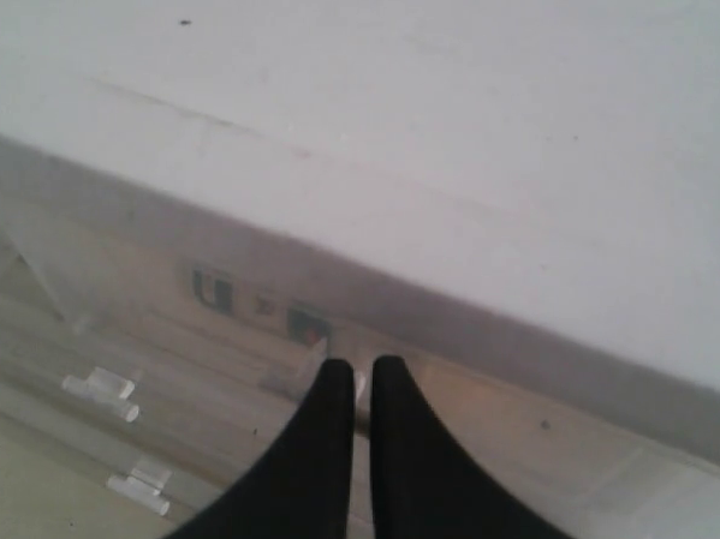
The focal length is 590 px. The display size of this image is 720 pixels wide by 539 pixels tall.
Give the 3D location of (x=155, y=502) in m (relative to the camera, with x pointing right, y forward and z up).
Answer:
(-0.096, 0.288, -0.110)

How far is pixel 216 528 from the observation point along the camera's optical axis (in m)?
0.06

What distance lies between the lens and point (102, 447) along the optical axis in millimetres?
302

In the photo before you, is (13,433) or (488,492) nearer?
(488,492)

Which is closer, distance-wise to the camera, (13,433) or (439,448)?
(439,448)

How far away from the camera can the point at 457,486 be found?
7.4 cm

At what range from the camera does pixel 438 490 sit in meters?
0.07

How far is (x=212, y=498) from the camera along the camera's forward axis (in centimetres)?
28.7

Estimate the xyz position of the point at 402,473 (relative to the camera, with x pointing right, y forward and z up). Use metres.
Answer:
(0.005, 0.077, -0.026)

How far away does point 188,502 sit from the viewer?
0.29m

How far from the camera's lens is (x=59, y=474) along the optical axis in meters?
0.30

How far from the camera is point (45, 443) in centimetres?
30.5

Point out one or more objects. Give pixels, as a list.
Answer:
- drawers (128, 340)

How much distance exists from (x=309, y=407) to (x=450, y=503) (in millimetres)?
31

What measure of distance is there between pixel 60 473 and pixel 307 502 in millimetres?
275
